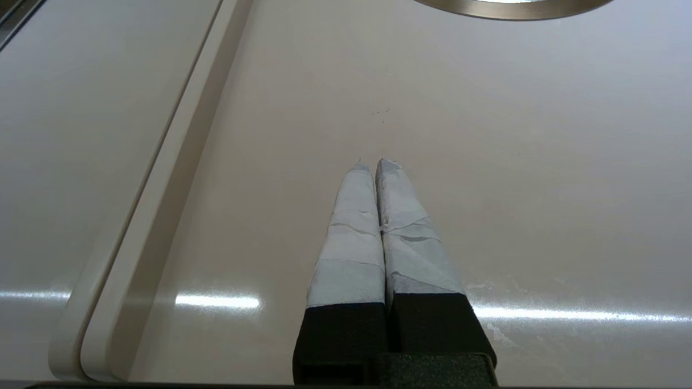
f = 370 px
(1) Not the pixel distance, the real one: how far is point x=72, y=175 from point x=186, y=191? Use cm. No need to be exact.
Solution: ~9 centimetres.
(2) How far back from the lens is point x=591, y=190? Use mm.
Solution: ~262 millimetres.
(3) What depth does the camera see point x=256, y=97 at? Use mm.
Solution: ~324 millimetres.
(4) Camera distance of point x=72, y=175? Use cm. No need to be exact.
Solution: ~27 centimetres.
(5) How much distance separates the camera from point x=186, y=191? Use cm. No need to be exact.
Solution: ~26 centimetres.
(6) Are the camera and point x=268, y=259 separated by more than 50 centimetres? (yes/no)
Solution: No.
